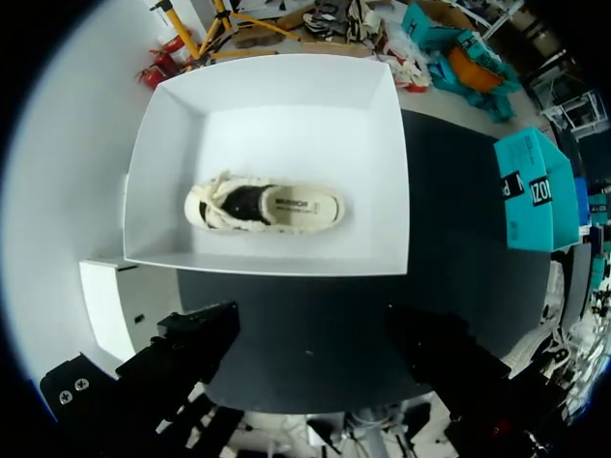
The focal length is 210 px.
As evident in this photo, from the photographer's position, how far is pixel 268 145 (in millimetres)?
348

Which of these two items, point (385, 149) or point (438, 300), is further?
point (438, 300)

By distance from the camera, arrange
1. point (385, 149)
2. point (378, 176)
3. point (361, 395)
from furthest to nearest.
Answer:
point (361, 395) → point (378, 176) → point (385, 149)

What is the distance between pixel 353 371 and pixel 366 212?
12.66 inches

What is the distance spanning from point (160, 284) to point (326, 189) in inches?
34.42

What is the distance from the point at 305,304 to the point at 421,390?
403mm

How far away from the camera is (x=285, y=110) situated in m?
0.348

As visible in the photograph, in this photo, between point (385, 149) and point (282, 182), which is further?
point (282, 182)

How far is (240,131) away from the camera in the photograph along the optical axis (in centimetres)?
34.9

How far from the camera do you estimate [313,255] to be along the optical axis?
0.342 metres

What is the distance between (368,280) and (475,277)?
0.272m

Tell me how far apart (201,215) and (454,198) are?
1.575 feet

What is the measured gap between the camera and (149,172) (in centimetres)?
25.7

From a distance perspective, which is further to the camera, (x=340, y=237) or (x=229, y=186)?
(x=340, y=237)

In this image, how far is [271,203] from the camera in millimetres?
316

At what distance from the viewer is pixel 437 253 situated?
1.112ft

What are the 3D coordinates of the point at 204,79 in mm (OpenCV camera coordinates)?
(-169, -249, 241)

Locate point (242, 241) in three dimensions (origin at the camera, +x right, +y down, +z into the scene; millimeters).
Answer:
(-111, 21, 346)

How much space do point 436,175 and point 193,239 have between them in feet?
1.616

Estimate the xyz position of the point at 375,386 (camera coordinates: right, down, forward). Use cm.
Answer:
(15.3, 34.8, 33.4)

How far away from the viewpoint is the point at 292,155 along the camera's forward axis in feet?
1.137

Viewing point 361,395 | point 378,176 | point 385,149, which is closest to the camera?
point 385,149

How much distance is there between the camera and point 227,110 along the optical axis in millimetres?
350
